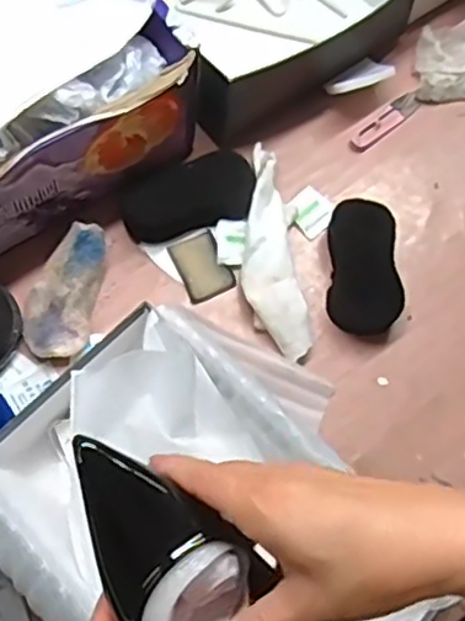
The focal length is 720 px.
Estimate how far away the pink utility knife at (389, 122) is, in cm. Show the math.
Edges: (350, 146), (417, 98)
True span across the view ≈ 8.7 cm
Span in pixels = √((417 − 350)² + (146 − 98)²) = 82 px
Distance = focal length × true span / span in pixels = 720 × 8.7 / 82 = 76.4 cm
